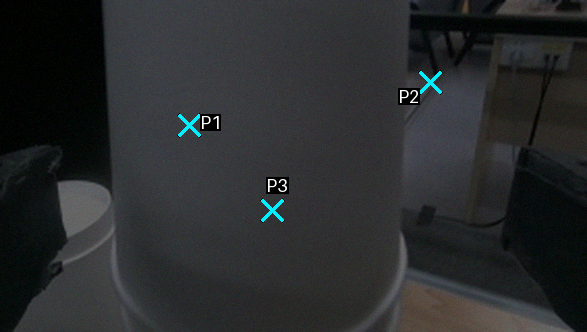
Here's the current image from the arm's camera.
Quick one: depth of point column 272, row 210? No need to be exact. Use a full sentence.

The camera is separated from point column 272, row 210 by 10 cm.

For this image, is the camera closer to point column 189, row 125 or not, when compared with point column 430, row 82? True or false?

True

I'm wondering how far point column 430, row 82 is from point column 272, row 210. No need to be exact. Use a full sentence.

distance from point column 272, row 210 to point column 430, row 82 is roughly 321 cm

